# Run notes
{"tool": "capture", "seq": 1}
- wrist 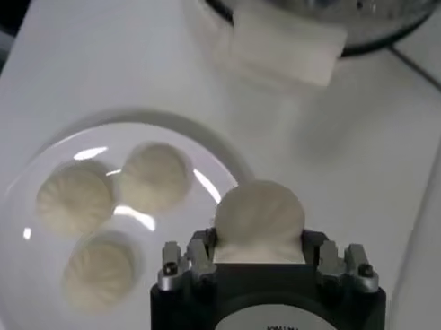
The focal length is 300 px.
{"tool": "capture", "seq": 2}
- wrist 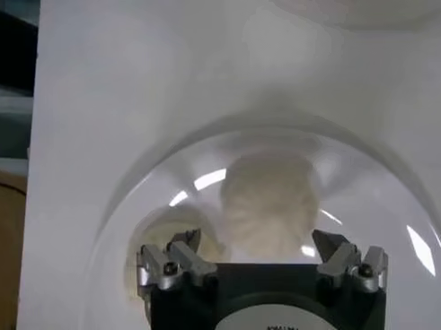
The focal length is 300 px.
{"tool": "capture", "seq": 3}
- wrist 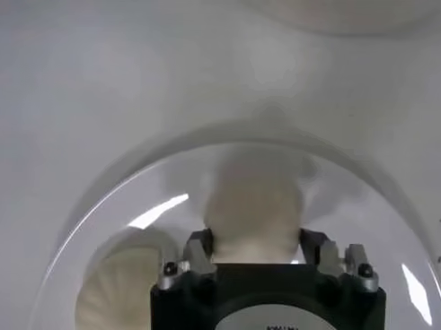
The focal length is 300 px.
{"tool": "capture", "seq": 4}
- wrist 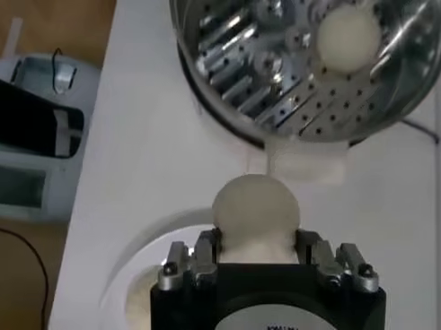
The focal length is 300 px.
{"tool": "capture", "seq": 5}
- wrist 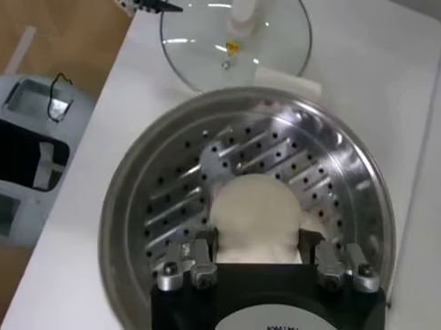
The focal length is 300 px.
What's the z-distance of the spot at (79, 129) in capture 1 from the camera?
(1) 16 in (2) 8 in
1
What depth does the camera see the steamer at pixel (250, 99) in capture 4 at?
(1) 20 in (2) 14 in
2
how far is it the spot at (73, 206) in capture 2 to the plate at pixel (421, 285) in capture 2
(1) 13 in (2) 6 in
1
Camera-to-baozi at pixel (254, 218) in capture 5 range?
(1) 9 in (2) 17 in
1
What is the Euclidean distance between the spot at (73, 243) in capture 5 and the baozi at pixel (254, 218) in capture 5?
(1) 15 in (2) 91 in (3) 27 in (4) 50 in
1
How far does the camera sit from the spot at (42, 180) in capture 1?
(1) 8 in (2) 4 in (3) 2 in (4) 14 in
4
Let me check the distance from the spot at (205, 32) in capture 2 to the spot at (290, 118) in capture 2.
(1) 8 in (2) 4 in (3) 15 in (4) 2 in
2
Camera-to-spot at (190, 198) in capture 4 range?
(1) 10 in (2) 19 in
2
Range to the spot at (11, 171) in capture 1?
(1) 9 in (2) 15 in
2
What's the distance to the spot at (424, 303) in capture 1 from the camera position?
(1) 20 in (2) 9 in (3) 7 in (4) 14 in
4
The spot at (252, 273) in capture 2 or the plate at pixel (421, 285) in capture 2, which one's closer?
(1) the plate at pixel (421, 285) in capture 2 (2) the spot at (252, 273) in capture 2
2
